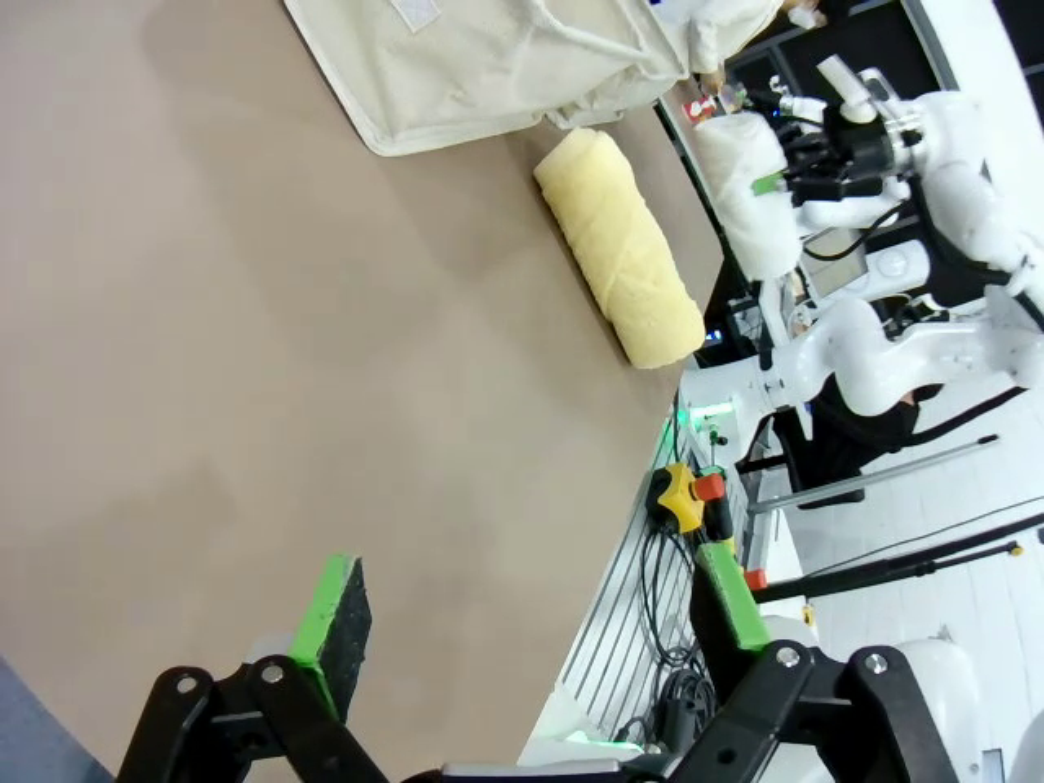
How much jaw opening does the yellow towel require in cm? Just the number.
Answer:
8.2
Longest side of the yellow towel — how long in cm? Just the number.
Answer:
22.0
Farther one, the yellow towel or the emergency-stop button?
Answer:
emergency-stop button
